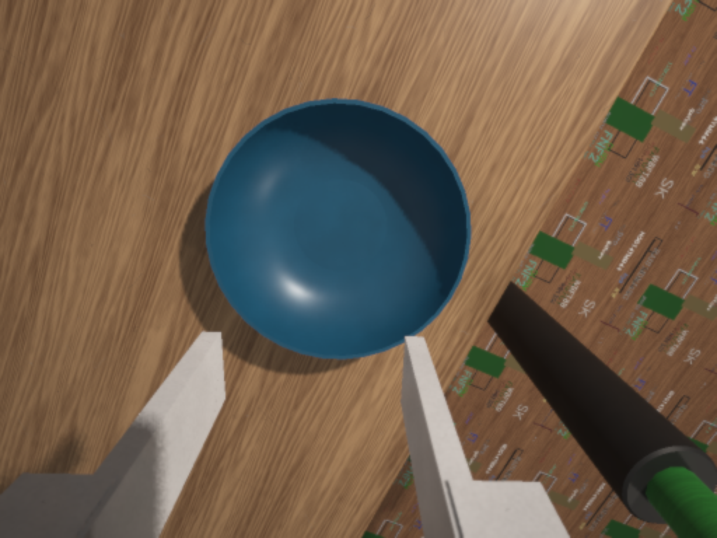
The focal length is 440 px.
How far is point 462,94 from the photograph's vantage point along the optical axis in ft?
1.084

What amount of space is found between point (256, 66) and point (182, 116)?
0.067m

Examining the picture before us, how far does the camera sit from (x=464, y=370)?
110.7 cm

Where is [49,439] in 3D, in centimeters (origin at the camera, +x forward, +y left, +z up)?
(40.9, 28.6, -15.8)

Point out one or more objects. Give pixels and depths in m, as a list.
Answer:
- bowl (338, 229): 0.354 m

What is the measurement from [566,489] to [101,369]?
126.6 centimetres

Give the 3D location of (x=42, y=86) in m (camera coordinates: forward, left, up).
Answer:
(0.323, 0.231, 0.134)

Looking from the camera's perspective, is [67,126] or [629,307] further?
[629,307]

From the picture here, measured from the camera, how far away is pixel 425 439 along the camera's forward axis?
9.0cm

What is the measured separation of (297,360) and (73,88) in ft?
0.893

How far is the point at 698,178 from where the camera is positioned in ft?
3.217

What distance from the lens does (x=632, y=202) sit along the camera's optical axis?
993 millimetres

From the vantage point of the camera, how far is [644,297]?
106.0cm

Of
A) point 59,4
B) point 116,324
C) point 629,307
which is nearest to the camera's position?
point 59,4

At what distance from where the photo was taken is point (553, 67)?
0.326 metres

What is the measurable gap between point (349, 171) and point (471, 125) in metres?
0.099

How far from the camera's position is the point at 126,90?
0.325 meters

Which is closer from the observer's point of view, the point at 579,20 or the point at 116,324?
the point at 579,20
